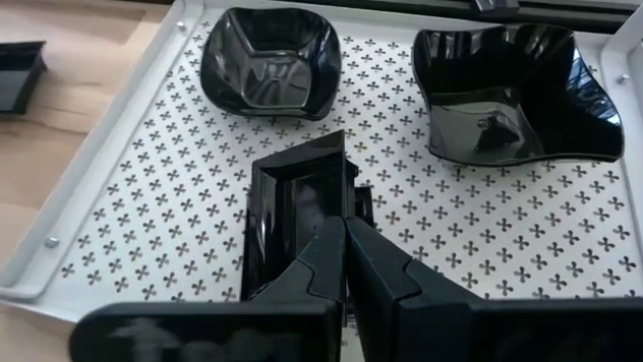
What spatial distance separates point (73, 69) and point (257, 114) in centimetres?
16.7

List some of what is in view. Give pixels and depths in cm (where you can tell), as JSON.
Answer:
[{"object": "white mesh tray", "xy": [129, 190]}, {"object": "small rectangular black plate", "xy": [286, 209], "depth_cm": 15.4}]

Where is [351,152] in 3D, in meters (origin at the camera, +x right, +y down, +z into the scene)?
(0.018, -0.017, 0.194)

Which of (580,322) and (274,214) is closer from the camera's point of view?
(580,322)

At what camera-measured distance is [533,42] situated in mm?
183

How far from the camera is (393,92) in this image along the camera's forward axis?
0.213 metres

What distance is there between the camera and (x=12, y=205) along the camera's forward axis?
0.193 meters

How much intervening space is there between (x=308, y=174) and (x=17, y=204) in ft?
0.587

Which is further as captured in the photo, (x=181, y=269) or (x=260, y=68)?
(x=260, y=68)

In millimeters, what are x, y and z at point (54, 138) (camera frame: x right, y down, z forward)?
(-175, -28, 214)

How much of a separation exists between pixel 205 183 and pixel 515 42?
19.3 cm

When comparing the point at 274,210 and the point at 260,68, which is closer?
the point at 274,210

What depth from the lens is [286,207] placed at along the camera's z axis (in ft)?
0.508

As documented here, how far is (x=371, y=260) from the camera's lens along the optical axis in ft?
0.248

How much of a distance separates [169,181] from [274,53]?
0.340ft

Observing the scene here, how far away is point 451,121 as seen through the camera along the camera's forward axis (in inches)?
7.62

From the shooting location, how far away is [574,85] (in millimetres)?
170

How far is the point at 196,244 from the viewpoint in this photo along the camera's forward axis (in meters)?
0.174
